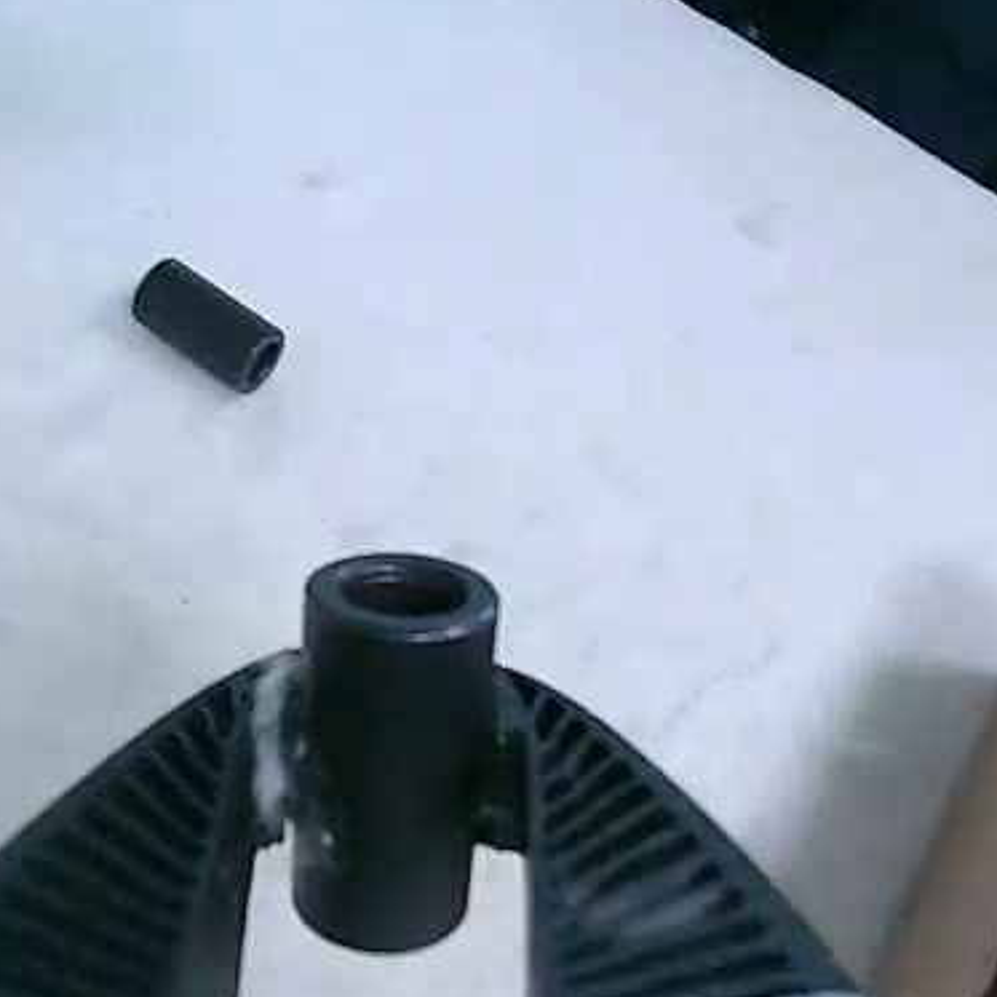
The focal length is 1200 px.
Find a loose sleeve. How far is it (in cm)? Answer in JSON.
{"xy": [212, 322], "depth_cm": 28.4}
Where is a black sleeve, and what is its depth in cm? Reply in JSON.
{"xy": [399, 752], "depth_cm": 12.0}
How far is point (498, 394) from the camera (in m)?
0.315
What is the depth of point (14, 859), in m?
0.098
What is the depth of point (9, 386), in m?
0.274
